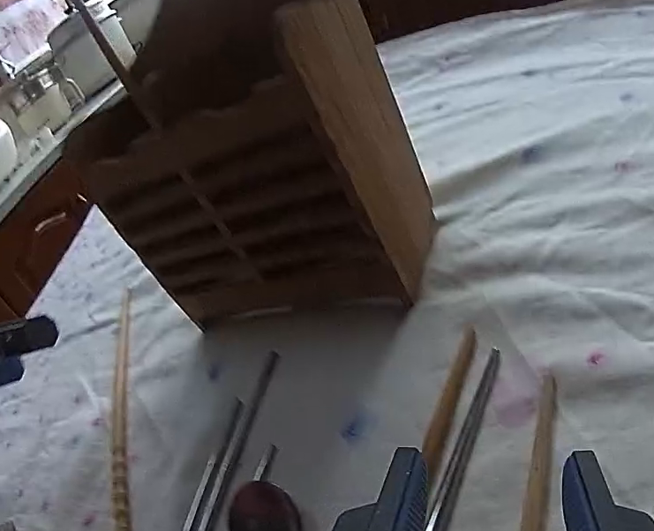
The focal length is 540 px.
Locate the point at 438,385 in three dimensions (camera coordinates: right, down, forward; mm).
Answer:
(42, 46, 202)

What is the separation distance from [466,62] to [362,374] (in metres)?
0.318

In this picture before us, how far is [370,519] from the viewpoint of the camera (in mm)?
86

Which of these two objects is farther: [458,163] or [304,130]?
[458,163]

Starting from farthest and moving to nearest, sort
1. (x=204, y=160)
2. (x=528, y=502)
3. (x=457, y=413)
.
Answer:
(x=204, y=160) → (x=457, y=413) → (x=528, y=502)

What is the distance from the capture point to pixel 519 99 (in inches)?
13.61

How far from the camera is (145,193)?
0.251 meters

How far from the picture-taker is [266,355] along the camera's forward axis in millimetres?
266

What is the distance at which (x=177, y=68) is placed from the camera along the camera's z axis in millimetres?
269

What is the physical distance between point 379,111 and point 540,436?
15.1cm

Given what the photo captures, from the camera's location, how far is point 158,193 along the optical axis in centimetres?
24.8

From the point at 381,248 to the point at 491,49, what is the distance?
0.961 ft

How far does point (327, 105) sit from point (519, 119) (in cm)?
17.8

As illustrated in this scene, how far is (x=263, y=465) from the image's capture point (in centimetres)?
21.3

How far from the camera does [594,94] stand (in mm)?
310

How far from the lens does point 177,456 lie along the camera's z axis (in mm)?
246

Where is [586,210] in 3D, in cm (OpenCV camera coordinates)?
(11.9, -2.8, 23.2)

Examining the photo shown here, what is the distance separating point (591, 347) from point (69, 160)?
258 millimetres

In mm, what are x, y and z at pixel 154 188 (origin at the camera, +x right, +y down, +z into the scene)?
(-83, -37, 247)

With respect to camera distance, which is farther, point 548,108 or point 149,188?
point 548,108

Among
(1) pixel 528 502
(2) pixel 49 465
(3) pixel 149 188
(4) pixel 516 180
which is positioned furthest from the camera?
(2) pixel 49 465

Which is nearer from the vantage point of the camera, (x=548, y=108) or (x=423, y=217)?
(x=423, y=217)

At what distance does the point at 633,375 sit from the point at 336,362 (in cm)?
12.6
